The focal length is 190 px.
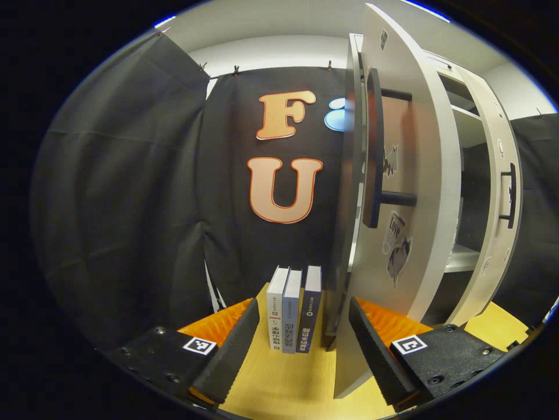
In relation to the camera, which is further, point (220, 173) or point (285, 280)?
point (220, 173)

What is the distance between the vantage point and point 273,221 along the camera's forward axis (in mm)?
788

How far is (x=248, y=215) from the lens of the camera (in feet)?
2.68

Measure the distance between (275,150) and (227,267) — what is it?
0.65 m

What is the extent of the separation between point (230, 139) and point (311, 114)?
0.41 m

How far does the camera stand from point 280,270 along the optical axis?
1.555 feet

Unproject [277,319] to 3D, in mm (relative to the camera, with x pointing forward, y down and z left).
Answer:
(346, 272, 14)

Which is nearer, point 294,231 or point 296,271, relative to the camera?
point 296,271

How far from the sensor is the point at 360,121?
0.28 metres

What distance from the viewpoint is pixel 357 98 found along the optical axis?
0.921ft

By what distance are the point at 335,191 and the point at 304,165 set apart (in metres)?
0.17

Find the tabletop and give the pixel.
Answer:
(289,385)

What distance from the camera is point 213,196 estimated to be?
827 mm

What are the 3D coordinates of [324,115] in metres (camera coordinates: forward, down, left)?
(0.715, -0.483, -0.183)

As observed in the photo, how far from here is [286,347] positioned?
0.35 m

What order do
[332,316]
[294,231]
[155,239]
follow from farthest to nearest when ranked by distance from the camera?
[294,231] → [155,239] → [332,316]

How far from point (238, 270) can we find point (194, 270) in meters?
0.22

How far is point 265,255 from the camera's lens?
0.82 meters
